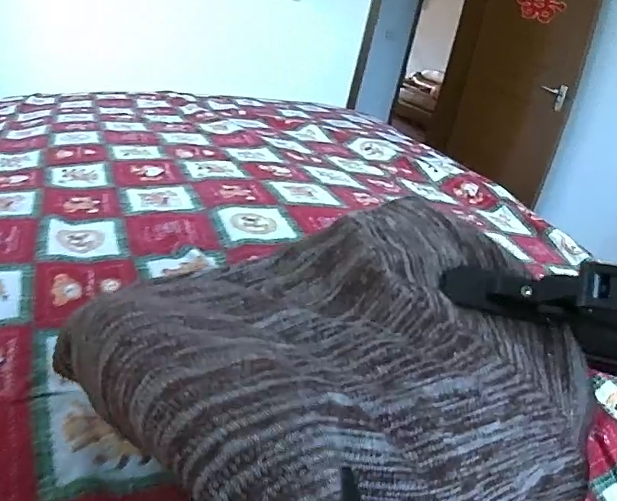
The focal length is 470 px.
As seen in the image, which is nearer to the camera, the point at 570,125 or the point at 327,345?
the point at 327,345

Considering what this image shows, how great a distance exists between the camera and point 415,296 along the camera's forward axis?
0.664 ft

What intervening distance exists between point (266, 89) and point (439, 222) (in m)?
2.23

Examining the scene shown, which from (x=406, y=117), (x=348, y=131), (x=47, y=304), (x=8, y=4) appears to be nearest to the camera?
(x=47, y=304)

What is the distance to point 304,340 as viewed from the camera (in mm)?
166

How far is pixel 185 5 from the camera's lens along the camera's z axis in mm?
1919

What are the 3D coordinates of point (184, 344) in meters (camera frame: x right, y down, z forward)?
(-0.037, 0.027, 0.134)

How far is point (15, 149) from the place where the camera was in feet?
2.17

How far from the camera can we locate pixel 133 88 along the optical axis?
1.98m

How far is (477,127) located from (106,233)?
270.0cm

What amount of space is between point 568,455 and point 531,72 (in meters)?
2.72

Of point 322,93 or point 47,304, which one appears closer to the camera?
point 47,304

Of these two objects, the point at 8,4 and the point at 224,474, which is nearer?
the point at 224,474

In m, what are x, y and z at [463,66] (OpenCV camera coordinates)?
(1.000, -1.244, 2.800)

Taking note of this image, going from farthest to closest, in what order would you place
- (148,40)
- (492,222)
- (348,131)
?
(148,40) → (348,131) → (492,222)

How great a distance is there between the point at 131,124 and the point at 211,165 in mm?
297

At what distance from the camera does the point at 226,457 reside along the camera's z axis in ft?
0.32

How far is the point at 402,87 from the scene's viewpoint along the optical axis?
4.73 meters

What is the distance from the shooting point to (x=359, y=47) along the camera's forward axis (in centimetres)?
241.3

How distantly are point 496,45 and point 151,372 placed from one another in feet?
9.88

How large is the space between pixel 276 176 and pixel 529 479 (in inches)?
23.56

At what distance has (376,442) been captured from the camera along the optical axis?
0.13 metres

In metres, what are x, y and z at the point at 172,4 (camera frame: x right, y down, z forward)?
(-0.578, -1.170, 1.887)
